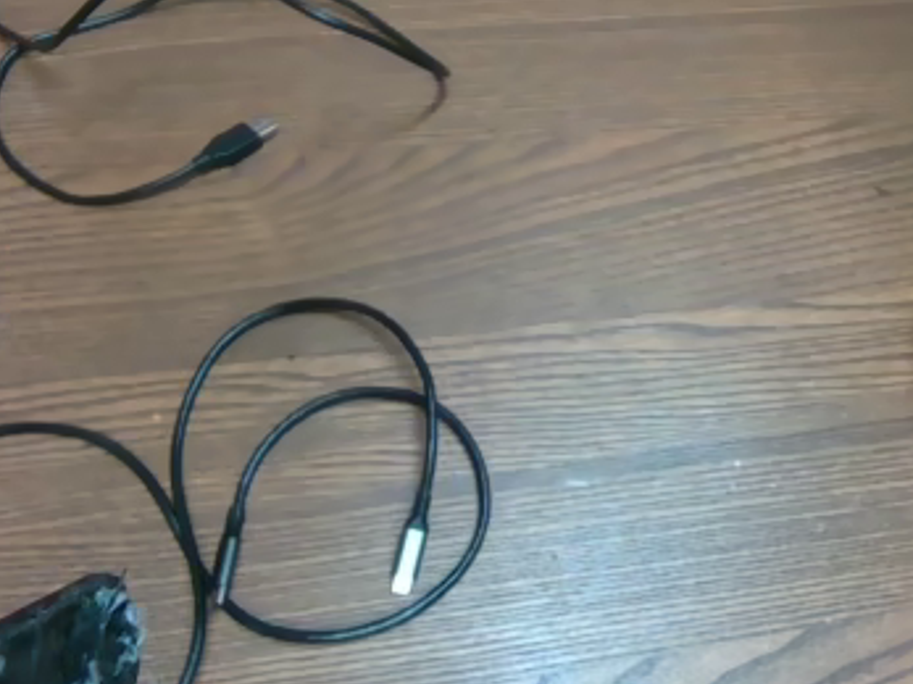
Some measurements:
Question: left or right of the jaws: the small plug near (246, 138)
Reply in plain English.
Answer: From what I can see, left.

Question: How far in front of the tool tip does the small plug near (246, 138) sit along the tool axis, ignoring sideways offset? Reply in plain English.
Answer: 38.5 centimeters from the fingertips.

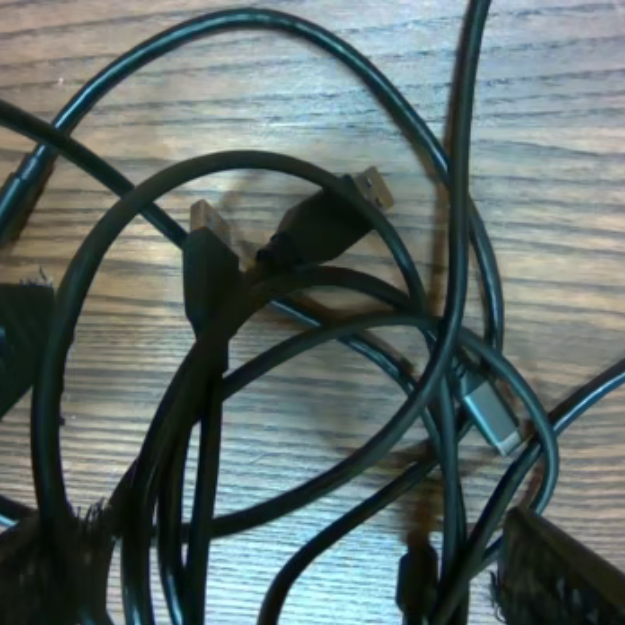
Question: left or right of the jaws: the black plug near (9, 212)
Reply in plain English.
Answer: From what I can see, left.

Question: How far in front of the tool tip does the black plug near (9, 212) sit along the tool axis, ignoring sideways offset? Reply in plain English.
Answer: 9.8 centimeters from the fingertips.

